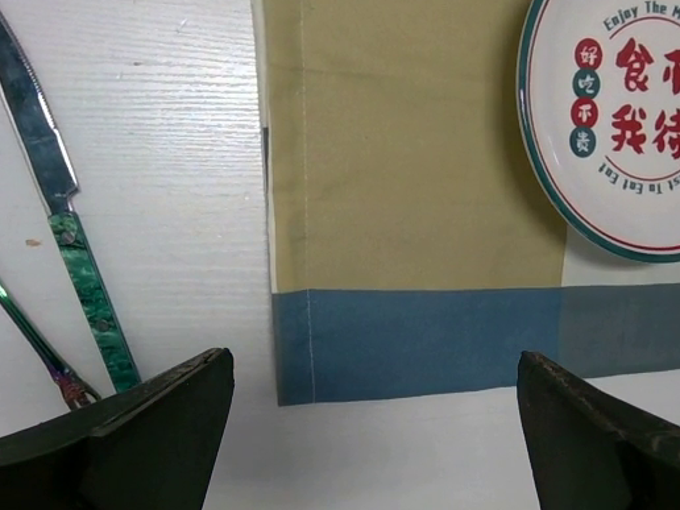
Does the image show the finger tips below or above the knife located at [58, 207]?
below
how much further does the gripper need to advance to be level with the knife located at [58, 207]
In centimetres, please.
11.3 centimetres
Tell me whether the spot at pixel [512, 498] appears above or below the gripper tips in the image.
below
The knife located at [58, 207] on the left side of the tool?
yes
